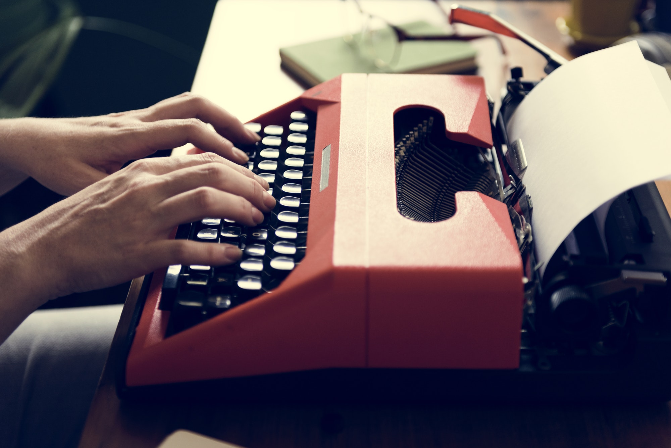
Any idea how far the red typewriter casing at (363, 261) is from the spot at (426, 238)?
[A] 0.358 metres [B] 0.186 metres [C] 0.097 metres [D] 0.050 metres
[D] 0.050 metres
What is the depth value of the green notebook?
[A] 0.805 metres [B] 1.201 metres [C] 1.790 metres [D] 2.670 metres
[A] 0.805 metres
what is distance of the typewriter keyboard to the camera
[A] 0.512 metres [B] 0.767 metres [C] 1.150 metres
[A] 0.512 metres
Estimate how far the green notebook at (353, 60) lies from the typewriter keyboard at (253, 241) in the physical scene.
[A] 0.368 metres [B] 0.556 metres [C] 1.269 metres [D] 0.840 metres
[A] 0.368 metres
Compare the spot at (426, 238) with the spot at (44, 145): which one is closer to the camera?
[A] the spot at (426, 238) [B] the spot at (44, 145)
[A] the spot at (426, 238)
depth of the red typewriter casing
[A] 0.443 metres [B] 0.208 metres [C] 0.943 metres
[A] 0.443 metres
